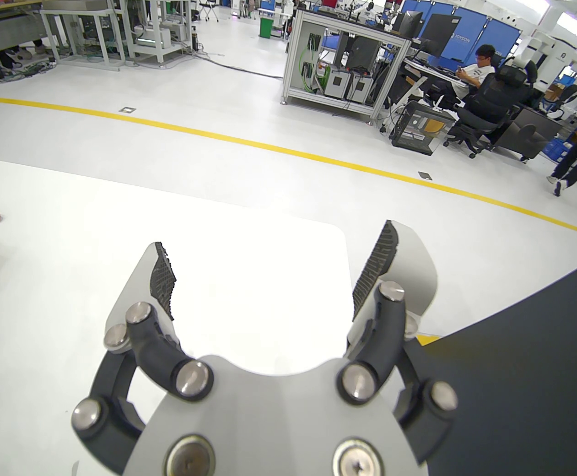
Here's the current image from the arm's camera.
Q: i need the depth for the spot at (458,180)
A rough figure will do. Tell me briefly.
A: Somewhere near 2.2 m.
Q: Guess how far the spot at (469,316) is from the lens. A rough figure will do. Answer in a sentence.
A: The spot at (469,316) sits about 1.2 m away.
Q: distance from camera to the spot at (380,94)? A rough figure will do. Tell me briefly.
A: Estimated at 2.5 m.
